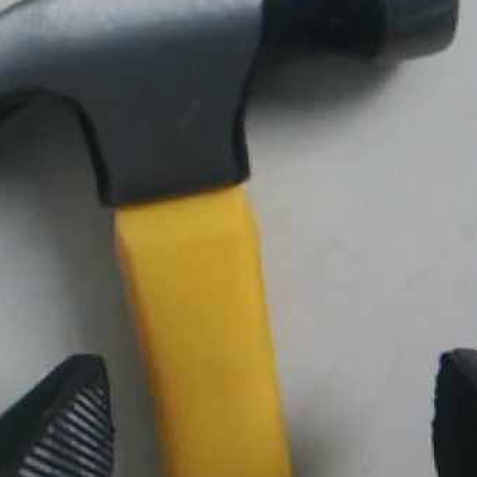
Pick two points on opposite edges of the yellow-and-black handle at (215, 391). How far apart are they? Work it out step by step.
Physical size ≈ 2.2 cm
Edges: (154, 401), (277, 381)
Size in the image = √((277 − 154)² + (401 − 381)²) = 125 px
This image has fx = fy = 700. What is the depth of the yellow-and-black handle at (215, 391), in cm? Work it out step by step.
Distance = focal length × physical size ÷ size in the image = 700 × 2.2 ÷ 125 = 12.3 cm
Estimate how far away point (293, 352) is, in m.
0.14
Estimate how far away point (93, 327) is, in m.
0.14
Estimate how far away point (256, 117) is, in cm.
13.6
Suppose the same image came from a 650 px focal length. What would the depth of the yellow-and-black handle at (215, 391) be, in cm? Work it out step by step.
Distance = focal length × physical size ÷ size in the image = 650 × 2.2 ÷ 125 = 11.4 cm
